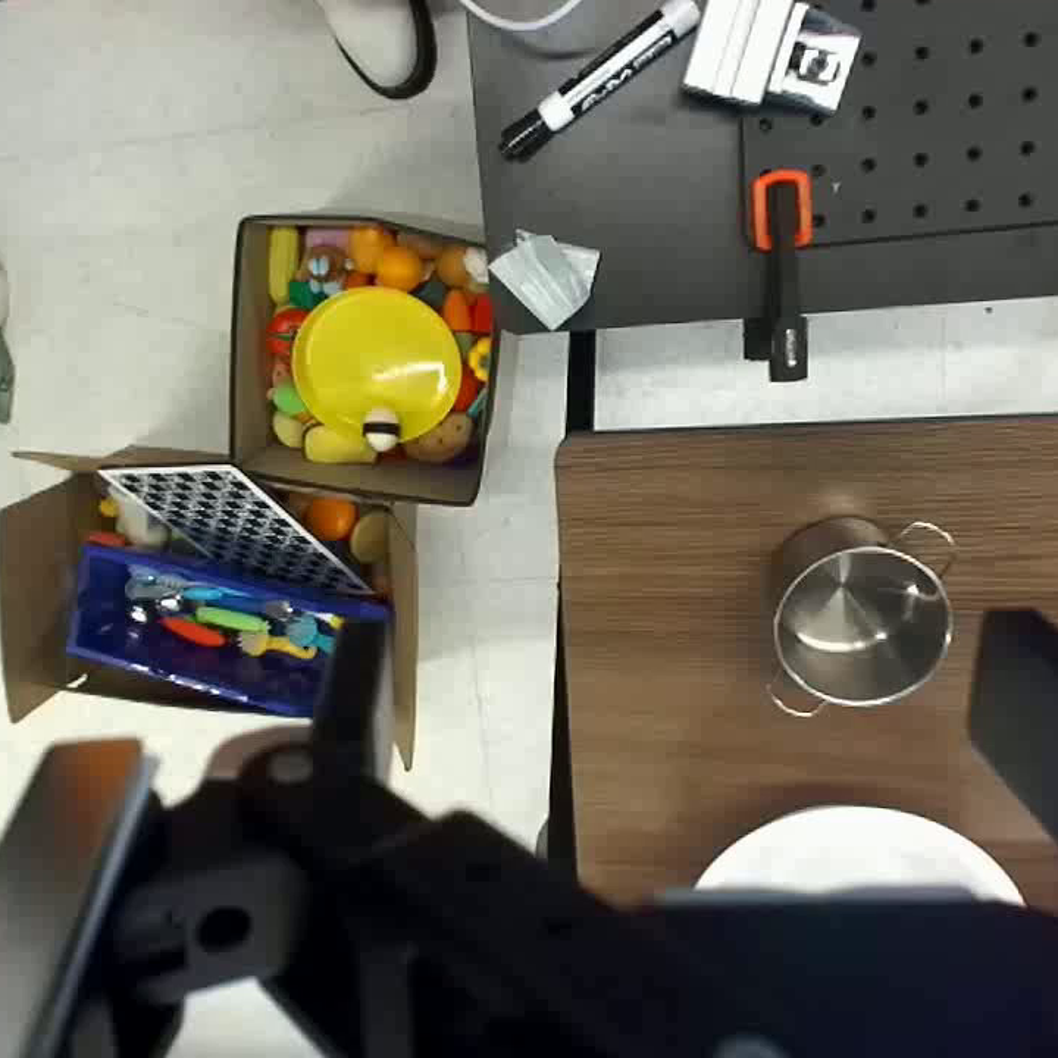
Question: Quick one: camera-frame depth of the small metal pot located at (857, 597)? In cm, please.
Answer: about 67.0 cm

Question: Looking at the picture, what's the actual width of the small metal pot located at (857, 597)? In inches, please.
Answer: about 4.1 in

